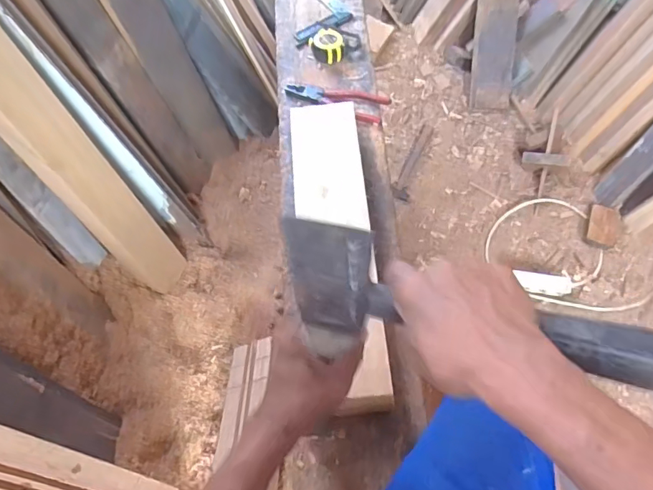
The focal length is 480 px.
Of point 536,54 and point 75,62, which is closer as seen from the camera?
point 75,62

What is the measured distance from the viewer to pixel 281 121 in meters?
0.871

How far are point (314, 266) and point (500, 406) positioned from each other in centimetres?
17.0

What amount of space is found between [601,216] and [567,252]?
14.1 cm

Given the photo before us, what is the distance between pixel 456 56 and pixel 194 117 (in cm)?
92.1

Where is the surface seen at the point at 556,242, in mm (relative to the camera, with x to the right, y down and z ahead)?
(650, -6, 1365)

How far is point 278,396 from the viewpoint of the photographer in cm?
44.0

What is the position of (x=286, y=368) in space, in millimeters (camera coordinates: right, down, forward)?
(-37, 113, 444)

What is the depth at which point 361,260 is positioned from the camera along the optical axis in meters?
0.377

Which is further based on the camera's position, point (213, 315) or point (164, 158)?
point (164, 158)

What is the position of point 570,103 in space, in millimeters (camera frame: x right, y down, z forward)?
(734, -426, 1450)

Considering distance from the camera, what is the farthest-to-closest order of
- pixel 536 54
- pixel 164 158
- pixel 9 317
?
pixel 536 54 > pixel 164 158 > pixel 9 317

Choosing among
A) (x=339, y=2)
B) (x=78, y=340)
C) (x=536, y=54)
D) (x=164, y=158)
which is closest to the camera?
(x=78, y=340)

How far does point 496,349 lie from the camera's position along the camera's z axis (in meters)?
0.311

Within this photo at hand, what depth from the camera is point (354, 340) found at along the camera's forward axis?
427mm

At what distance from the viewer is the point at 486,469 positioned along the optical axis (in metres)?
0.490

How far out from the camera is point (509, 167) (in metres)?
1.481

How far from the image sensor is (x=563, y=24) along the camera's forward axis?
1.477 metres

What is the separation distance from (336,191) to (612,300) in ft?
3.129

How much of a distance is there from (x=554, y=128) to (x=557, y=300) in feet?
1.782

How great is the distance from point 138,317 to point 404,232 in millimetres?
763

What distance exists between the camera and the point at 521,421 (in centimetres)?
29.4

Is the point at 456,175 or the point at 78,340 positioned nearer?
the point at 78,340
